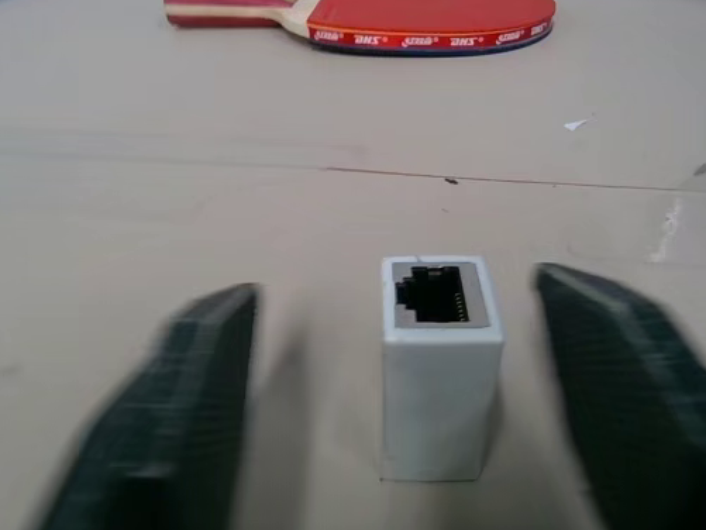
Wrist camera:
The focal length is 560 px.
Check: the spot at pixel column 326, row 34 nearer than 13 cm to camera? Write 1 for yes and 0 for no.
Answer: 0
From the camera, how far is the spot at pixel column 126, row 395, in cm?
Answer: Looks like 6.9 cm.
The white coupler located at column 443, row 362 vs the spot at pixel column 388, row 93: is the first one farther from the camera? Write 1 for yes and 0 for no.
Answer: 0
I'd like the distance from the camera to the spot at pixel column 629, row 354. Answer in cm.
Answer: Roughly 7.4 cm from the viewpoint.
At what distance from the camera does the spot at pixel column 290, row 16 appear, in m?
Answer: It's about 0.305 m away.
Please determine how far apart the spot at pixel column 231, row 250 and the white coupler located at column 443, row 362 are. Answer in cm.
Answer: It's about 8.2 cm.
